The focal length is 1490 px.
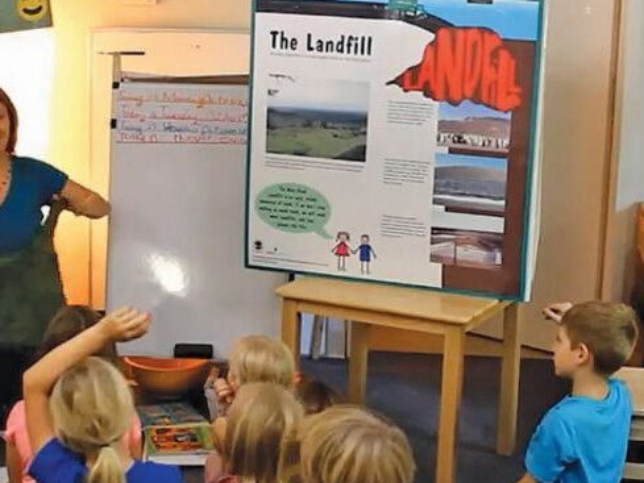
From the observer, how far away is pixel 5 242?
482 centimetres

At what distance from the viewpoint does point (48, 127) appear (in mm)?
5611

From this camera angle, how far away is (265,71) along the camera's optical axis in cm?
460

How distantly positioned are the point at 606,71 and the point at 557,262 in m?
0.76

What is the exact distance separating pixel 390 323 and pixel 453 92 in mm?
711

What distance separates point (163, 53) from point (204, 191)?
670 mm

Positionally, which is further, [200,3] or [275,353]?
[200,3]

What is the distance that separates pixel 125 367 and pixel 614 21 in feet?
7.17

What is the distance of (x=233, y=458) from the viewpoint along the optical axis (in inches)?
119

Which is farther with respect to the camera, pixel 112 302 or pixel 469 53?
pixel 112 302

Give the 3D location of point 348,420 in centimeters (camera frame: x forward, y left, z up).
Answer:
(267, -5, -32)

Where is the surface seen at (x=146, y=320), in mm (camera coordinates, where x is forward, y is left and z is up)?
(3204, 379, -171)

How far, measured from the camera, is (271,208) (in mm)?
4683

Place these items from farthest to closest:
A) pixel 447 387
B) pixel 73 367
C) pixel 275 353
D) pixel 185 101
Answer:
pixel 185 101 → pixel 447 387 → pixel 275 353 → pixel 73 367

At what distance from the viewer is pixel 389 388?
541 cm

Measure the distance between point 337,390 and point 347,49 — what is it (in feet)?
4.71

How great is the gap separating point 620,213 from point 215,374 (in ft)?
5.54

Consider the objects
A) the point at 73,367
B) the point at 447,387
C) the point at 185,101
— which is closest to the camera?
the point at 73,367

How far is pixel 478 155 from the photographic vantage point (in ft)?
14.7

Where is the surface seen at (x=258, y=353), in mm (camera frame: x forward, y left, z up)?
(3544, 151, -267)

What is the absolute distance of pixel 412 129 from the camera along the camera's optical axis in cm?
449

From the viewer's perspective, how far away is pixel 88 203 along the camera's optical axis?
4954mm

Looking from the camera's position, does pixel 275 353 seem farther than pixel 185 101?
No
